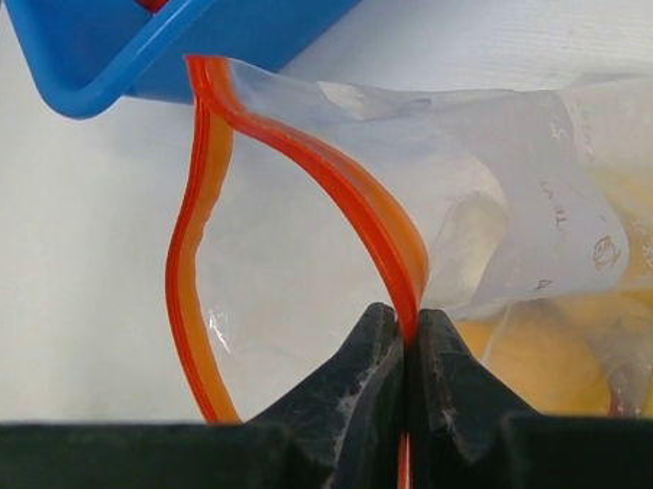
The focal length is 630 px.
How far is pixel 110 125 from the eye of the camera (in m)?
0.55

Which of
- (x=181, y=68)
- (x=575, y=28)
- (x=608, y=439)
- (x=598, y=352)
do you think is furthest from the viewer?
(x=181, y=68)

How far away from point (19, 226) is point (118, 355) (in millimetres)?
170

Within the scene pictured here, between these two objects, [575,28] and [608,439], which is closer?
[608,439]

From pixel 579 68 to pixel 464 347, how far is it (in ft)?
0.95

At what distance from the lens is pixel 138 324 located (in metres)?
0.52

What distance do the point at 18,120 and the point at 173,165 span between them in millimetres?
201

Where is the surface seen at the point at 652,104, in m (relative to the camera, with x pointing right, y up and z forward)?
(0.176, 0.076, 0.315)

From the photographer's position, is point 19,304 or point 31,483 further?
point 19,304

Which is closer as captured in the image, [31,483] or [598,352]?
[31,483]

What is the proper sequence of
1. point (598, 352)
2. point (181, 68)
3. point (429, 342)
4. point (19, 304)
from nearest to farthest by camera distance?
point (429, 342) → point (598, 352) → point (181, 68) → point (19, 304)

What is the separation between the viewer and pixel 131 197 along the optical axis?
53.1 centimetres

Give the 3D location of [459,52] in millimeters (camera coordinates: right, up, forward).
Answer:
(84, 121, 384)

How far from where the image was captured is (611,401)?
11.30 inches

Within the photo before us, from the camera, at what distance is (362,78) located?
1.382 feet

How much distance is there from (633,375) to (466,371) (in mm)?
235

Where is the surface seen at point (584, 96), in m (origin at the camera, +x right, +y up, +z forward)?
(0.143, 0.083, 0.330)

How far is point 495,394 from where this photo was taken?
0.291 ft

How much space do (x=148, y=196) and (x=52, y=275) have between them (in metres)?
0.13

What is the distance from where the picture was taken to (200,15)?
34.1cm

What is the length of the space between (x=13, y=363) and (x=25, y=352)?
1.9cm

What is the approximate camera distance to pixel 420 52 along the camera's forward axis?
399 millimetres

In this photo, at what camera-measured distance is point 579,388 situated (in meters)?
0.28
